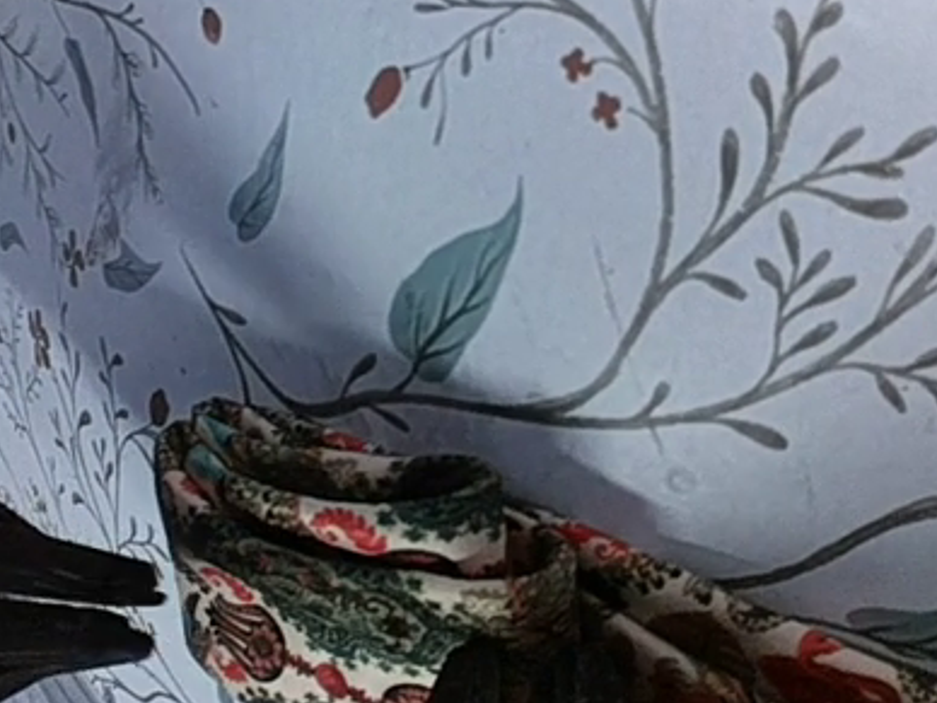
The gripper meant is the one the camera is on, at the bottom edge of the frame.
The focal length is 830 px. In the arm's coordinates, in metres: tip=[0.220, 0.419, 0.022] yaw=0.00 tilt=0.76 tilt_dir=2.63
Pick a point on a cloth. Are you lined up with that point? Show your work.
Cloth: at (336, 561)
Spot straight below the gripper: (527, 674)
Gap right in the image ~ -0.018 m
Gap up in the image ~ 0.015 m
Image right, in the arm's axes = (cos(yaw), sin(yaw)) = (cos(0.00), sin(0.00)) = (1.000, 0.000)
Image up, in the arm's axes = (-sin(yaw), cos(yaw)) = (0.000, 1.000)
Move = gap right * image right + gap up * image up = -0.018 * (1.000, 0.000) + 0.015 * (0.000, 1.000) = (-0.018, 0.015) m
Target = tip + move = (0.220, 0.419) + (-0.018, 0.015) = (0.202, 0.434) m
Length of the move = sqrt((-0.018)**2 + 0.015**2) = 0.023 m
Lined up (within 0.02 m)? 0.023 >= 0.02, so no
